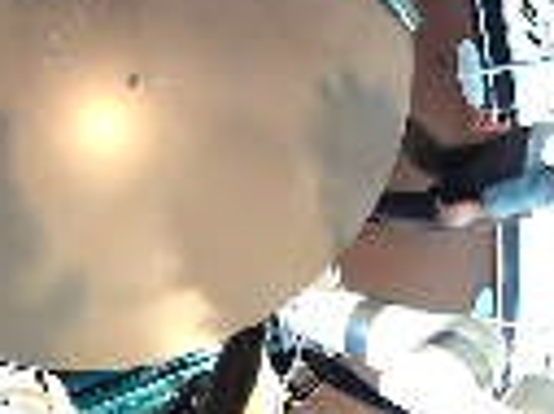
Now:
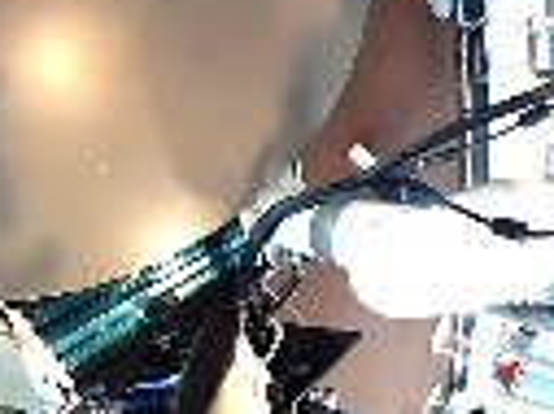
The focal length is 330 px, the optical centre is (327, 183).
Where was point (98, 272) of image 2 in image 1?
[139, 354]
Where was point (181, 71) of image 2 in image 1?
[234, 177]
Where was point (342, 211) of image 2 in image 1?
[379, 313]
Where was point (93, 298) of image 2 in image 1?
[128, 375]
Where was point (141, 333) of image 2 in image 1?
[170, 411]
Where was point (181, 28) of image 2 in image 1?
[237, 136]
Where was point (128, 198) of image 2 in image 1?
[176, 290]
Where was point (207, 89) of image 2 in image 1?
[256, 193]
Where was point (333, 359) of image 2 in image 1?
out of view
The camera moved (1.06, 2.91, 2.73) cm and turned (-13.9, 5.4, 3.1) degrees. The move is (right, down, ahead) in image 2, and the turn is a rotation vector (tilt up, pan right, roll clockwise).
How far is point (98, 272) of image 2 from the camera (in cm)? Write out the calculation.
In image 1: (139, 354)
Lens distortion: too large to triangulate
Estimated depth ≈ 27.5 cm
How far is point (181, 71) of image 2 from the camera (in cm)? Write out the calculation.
In image 1: (234, 177)
Lens distortion: too large to triangulate
Estimated depth ≈ 31.2 cm
